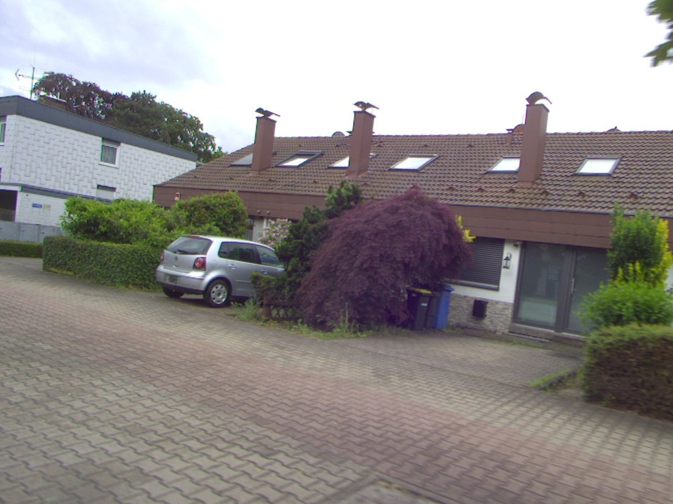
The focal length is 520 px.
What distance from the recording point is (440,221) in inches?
416

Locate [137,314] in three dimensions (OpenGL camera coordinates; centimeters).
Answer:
(-344, -106, -950)

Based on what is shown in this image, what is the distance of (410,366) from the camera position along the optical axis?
281 inches

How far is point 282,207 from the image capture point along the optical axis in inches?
674

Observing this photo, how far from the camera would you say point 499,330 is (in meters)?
12.6

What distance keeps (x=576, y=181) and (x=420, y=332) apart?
617 centimetres

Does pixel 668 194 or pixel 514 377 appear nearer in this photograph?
pixel 514 377

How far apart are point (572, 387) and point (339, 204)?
19.9ft

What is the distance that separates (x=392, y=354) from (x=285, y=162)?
14.0 m

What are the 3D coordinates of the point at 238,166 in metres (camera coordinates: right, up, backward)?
(-3.90, 3.33, -21.96)

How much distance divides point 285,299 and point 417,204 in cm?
343

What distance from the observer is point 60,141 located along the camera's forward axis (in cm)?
3147

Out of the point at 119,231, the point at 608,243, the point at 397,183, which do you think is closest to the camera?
the point at 608,243

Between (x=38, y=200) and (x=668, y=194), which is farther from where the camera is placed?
(x=38, y=200)

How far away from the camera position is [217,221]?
54.3 feet

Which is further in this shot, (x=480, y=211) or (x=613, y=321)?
(x=480, y=211)

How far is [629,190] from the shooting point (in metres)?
11.9

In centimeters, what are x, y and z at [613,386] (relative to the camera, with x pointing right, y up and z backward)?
(330, -154, -578)

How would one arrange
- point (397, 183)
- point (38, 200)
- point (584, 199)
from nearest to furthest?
point (584, 199) → point (397, 183) → point (38, 200)

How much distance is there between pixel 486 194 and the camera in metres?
13.7

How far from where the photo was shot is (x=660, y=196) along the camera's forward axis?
1133cm

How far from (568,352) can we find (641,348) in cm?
535

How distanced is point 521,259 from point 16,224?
20493mm
